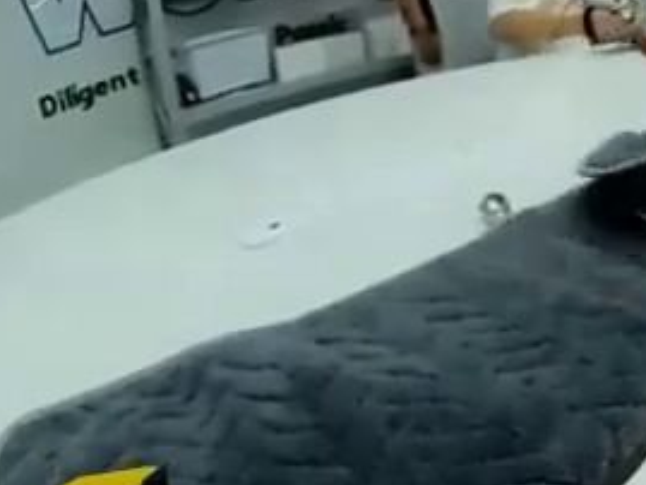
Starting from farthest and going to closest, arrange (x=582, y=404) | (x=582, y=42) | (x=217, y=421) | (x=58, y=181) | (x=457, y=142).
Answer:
(x=58, y=181) → (x=582, y=42) → (x=457, y=142) → (x=217, y=421) → (x=582, y=404)

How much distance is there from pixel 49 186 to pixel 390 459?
8.545ft

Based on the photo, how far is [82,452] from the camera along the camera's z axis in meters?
0.188

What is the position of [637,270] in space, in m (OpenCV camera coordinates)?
(0.161, 0.014, 0.227)

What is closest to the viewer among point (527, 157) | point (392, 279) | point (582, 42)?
point (392, 279)

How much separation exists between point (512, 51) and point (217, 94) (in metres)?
1.338

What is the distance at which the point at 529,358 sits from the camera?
0.193m

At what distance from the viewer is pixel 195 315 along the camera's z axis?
1.026ft

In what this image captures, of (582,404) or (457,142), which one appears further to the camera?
(457,142)

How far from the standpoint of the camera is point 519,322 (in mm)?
216

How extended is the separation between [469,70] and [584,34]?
0.462 meters

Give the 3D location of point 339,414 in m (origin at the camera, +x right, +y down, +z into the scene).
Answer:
(0.004, 0.065, 0.188)

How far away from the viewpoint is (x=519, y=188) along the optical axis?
38.4 cm

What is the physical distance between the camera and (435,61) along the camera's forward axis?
72.63 inches

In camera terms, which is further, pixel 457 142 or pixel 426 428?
pixel 457 142

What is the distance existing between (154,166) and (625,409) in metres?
0.806

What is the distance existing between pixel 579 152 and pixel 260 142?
19.17 inches

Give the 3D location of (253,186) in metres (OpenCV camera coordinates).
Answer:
(-0.078, -0.061, 0.559)

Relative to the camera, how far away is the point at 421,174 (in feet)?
1.522

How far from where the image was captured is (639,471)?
13.3 cm

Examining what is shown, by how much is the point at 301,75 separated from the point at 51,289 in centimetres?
207.4

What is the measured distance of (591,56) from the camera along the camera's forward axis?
1141mm
